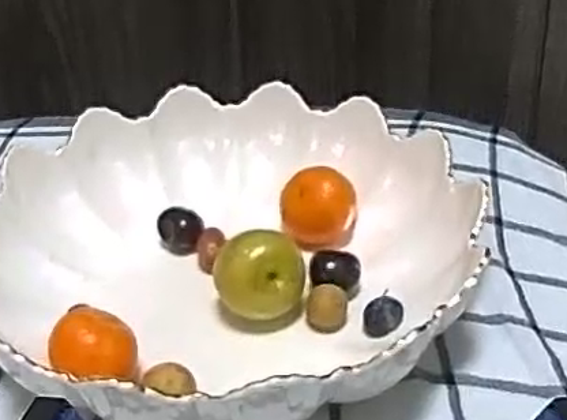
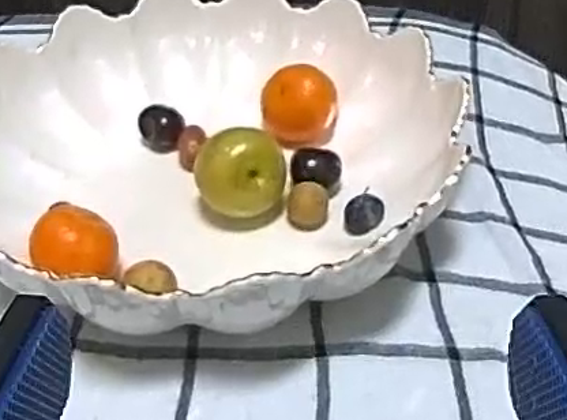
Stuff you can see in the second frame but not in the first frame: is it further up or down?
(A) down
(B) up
(A)
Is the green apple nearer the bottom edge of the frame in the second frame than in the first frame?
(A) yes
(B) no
(B)
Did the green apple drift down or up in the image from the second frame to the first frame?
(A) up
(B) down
(B)
